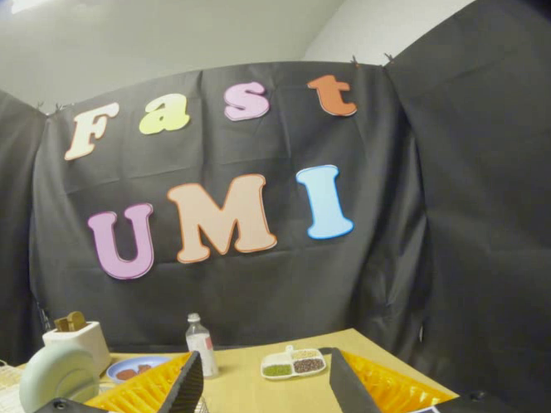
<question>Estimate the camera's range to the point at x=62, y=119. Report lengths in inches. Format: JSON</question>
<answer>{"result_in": 44.3}</answer>
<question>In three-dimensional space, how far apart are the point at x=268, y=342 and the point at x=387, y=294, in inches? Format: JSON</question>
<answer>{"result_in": 19.5}</answer>
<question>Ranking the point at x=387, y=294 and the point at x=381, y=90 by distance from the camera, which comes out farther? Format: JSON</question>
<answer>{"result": "point at x=381, y=90"}</answer>
